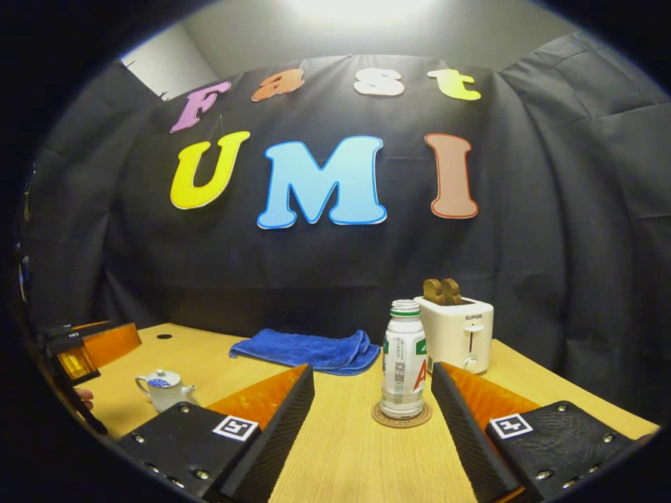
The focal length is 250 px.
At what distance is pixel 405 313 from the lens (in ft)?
0.894

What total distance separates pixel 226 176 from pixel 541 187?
1012mm

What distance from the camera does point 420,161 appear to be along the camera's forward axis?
2.084 feet

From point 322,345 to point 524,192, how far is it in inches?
31.09

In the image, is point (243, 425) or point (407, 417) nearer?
point (243, 425)

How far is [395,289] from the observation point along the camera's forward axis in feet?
2.017

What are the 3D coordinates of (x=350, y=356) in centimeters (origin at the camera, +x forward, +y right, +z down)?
(48.5, 2.7, 26.4)

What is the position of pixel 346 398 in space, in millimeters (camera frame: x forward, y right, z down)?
(341, 8, 286)

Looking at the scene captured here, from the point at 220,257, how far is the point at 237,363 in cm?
34.9

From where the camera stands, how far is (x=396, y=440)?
0.700ft

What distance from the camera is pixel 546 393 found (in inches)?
8.46

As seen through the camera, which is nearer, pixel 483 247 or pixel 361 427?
pixel 361 427

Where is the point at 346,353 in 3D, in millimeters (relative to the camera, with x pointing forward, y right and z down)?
(497, 20, 260)

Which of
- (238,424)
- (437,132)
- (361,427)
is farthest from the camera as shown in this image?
(437,132)

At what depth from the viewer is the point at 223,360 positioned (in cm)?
47.9

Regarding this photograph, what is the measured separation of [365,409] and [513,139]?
984mm

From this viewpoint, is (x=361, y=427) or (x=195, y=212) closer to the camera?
(x=361, y=427)

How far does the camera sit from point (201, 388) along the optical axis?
1.087ft

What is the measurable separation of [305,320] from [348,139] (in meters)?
0.623

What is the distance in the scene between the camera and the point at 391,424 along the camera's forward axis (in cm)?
24.7

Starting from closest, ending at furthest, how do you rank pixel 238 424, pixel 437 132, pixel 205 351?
pixel 238 424 < pixel 205 351 < pixel 437 132

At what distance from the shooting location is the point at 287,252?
0.644 m

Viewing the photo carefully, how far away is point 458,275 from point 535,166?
52.4 centimetres
